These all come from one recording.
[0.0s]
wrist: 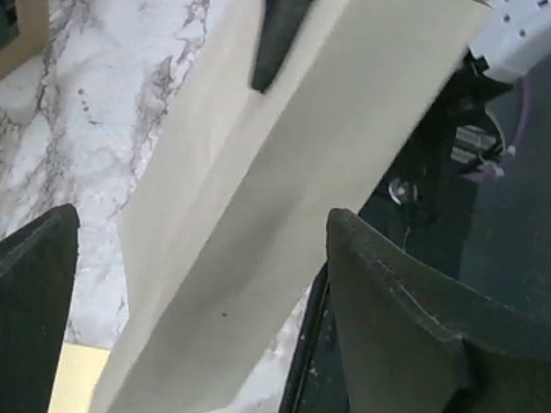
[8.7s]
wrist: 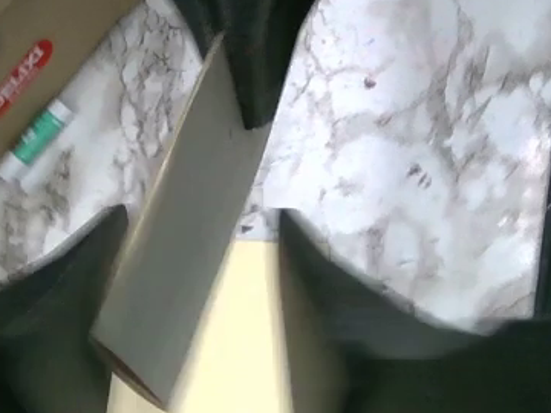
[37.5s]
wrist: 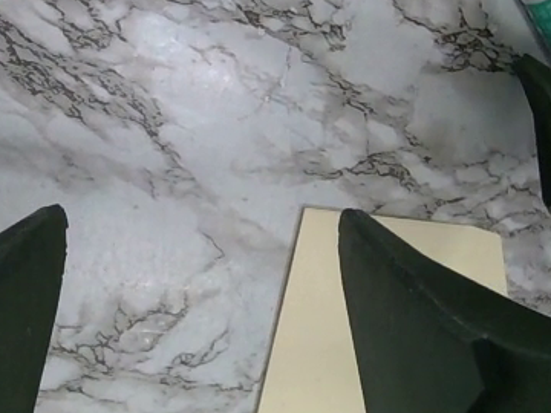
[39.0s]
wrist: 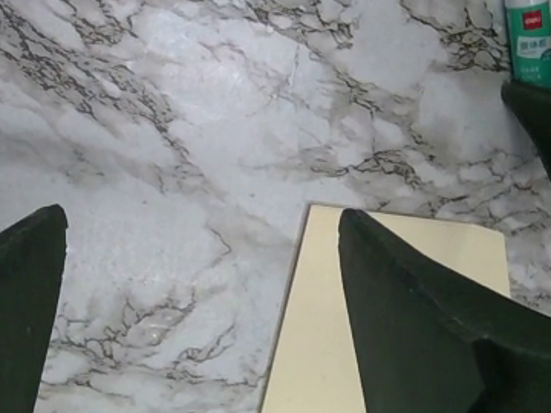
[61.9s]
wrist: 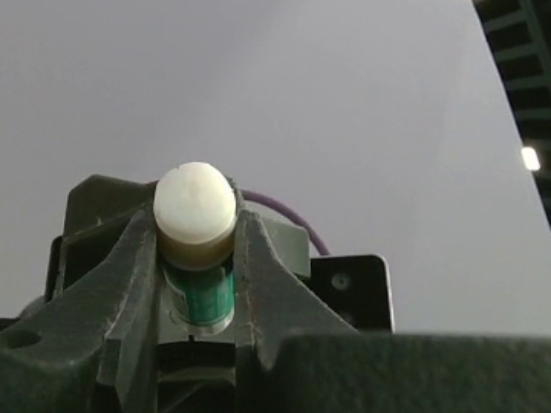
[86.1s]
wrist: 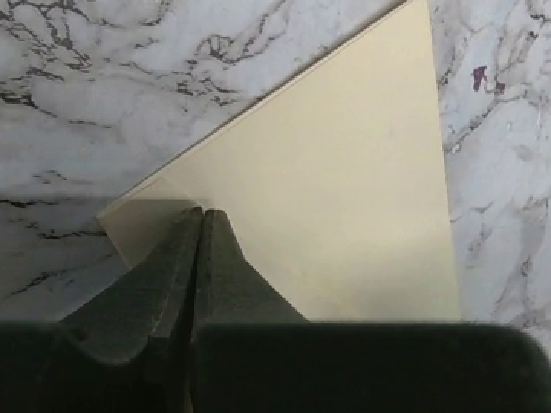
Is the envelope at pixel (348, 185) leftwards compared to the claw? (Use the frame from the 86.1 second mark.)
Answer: nope
